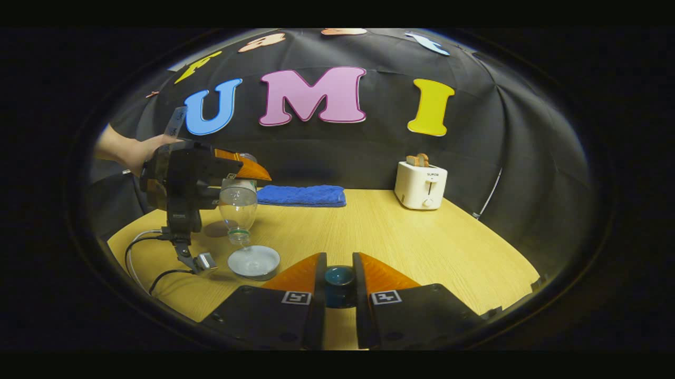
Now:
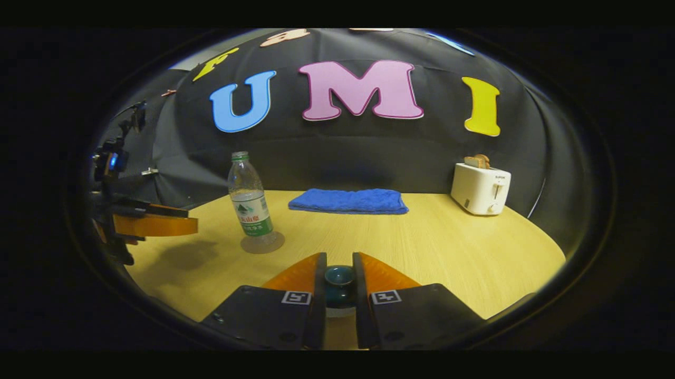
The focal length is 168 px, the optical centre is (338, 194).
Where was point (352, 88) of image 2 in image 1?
[303, 96]
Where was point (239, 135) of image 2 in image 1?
[206, 138]
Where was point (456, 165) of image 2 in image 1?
[399, 163]
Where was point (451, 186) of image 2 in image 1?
[395, 182]
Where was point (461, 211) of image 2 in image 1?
[398, 205]
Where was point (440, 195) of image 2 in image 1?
[384, 191]
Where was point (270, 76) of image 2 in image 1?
[237, 83]
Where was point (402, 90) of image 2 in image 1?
[348, 95]
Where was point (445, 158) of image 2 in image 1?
[390, 157]
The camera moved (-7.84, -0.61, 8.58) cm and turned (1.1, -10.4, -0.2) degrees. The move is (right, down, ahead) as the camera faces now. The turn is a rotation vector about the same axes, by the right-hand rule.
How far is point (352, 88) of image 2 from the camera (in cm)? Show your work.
Match in image 1: (303, 96)
Lens distortion: too large to triangulate
Depth by eye ≈ 44.8 cm
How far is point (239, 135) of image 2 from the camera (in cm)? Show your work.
Match in image 1: (206, 138)
Lens distortion: too large to triangulate
Depth by eye ≈ 58.1 cm
